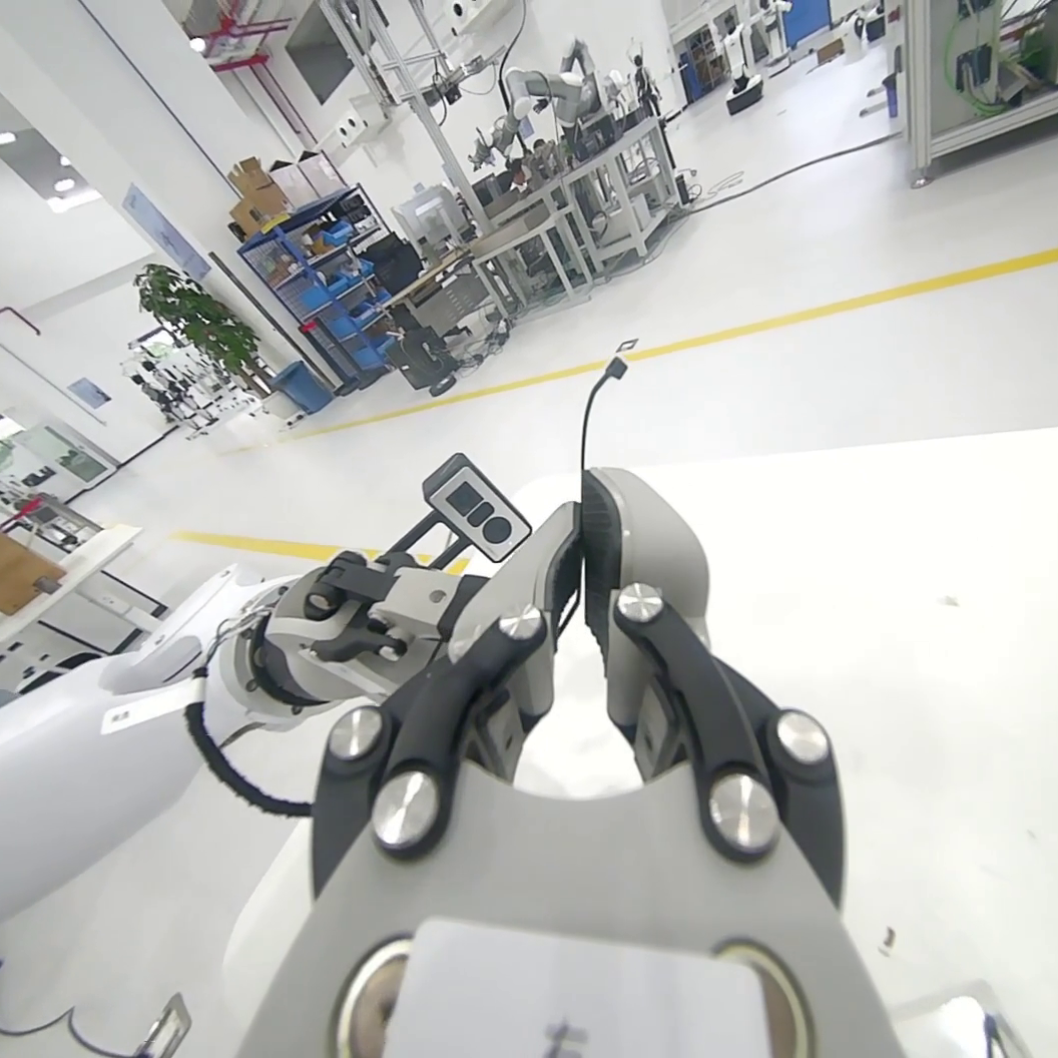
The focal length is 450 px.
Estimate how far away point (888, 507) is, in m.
0.405
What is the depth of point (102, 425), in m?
5.370
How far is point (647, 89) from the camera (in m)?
3.818
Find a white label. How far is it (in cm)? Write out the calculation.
Pixel: (479, 990)
Edge pixels: (403, 988), (760, 988)
Size in pixels = 760 - 403 = 357 px
Physical size ≈ 3.5 cm
Distance from the camera = focal length * physical size / size in pixels = 450 * 3.5 / 357 = 4.4 cm
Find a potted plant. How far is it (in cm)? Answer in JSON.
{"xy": [198, 321], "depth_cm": 443.4}
